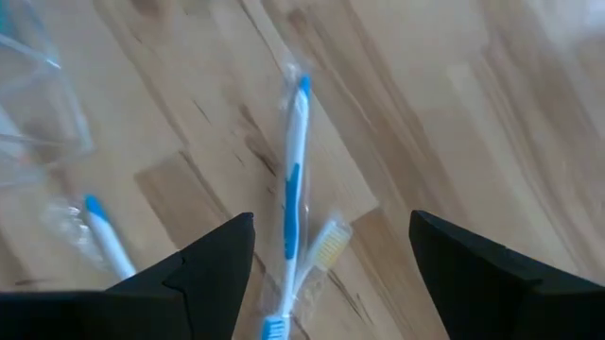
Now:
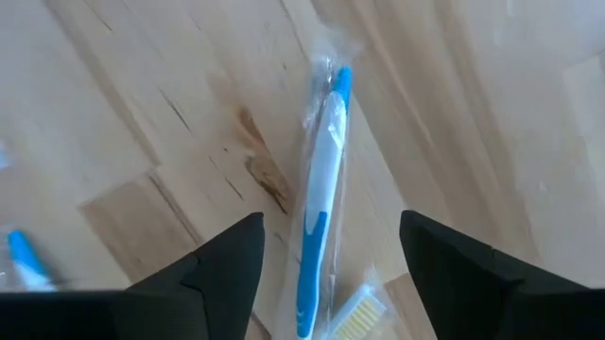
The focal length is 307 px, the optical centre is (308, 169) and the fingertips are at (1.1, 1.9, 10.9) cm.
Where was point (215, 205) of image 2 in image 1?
[226, 172]
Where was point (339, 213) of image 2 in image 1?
[307, 168]
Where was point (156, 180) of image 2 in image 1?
[185, 155]
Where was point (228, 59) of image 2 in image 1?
[232, 74]
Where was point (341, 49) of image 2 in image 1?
[301, 64]
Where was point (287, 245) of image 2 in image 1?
[275, 196]
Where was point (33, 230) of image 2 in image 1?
[102, 196]
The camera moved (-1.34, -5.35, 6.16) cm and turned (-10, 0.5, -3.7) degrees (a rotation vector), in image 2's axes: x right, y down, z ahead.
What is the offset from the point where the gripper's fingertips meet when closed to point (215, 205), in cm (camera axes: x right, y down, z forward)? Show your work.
In image 1: (226, 172)
Lens distortion: small
Without the rotation = (226, 172) rotated by (10, -0.5, 3.7) degrees = (224, 112)
Disparity in y = 112 - 205 = -93 px
Pixels from centre = 112 - 169 = -57 px
Depth = (focal length × move down - pixels from centre × move ahead) / disparity = (307 × (-5.35) - (-57) × 6.16) / (-93) = (-1642.45 - (-351.12)) / (-93) = -1291.33 / (-93) = 13.9 cm
Right of the camera = (x - centre x) × depth / focal length = (215 - 308) × 13.9 / 307 = -4.2 cm
Down from the camera = (y - centre y) × depth / focal length = (205 - 169) × 13.9 / 307 = 1.6 cm
From the fingertips = (right, down, depth) - fingertips = (-4.2, 1.6, 13.9) - (1.1, 1.9, 10.9) = (-5.3, -0.3, 3.0) cm
Between the fingers? no
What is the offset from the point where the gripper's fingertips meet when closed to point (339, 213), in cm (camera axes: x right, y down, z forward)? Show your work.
In image 1: (307, 168)
Lens distortion: small
Without the rotation = (307, 168) rotated by (10, -0.5, 3.7) degrees = (306, 114)
Disparity in y = 114 - 213 = -99 px
Pixels from centre = 114 - 169 = -55 px
Depth = (focal length × move down - pixels from centre × move ahead) / disparity = (307 × (-5.35) - (-55) × 6.16) / (-99) = (-1642.45 - (-338.8)) / (-99) = -1303.65 / (-99) = 13.2 cm
Right of the camera = (x - centre x) × depth / focal length = (339 - 308) × 13.2 / 307 = 1.3 cm
Down from the camera = (y - centre y) × depth / focal length = (213 - 169) × 13.2 / 307 = 1.9 cm
From the fingertips = (right, down, depth) - fingertips = (1.3, 1.9, 13.2) - (1.1, 1.9, 10.9) = (0.2, 0.0, 2.3) cm
Between the fingers? no
